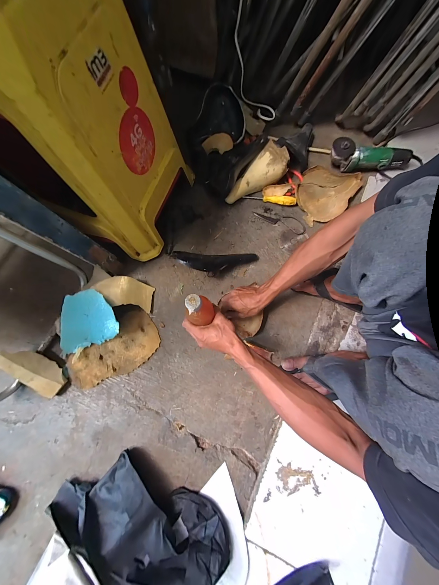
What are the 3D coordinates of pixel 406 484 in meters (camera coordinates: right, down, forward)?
(0.195, 0.200, 0.216)

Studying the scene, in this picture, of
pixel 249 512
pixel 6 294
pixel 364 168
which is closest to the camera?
pixel 249 512

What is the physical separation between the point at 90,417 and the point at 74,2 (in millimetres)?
803

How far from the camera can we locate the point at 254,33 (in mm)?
619

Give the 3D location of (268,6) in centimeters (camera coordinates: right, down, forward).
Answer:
(13.6, -80.1, 57.9)

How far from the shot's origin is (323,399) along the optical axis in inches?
13.98

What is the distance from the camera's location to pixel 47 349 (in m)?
0.608

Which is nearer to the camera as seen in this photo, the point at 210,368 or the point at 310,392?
the point at 310,392

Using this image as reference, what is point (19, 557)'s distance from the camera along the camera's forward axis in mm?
499

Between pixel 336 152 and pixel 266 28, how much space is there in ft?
1.340

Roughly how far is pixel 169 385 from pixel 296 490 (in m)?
0.412

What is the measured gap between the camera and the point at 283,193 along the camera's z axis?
70.5 cm

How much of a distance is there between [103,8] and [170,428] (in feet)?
2.721

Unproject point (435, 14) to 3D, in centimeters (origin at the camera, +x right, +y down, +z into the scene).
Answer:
(51.5, -66.1, 49.3)

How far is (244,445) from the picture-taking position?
557 mm

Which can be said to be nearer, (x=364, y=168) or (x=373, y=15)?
(x=373, y=15)

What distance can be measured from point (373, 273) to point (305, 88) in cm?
74.7

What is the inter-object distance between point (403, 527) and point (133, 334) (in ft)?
2.002

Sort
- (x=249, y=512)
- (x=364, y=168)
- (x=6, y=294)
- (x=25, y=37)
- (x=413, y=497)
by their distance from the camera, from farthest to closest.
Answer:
(x=364, y=168) > (x=6, y=294) > (x=249, y=512) > (x=25, y=37) > (x=413, y=497)

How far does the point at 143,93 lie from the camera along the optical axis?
1.450 ft

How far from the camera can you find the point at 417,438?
0.595ft

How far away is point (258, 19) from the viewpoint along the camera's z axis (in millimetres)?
601

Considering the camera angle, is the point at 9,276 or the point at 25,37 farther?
the point at 9,276
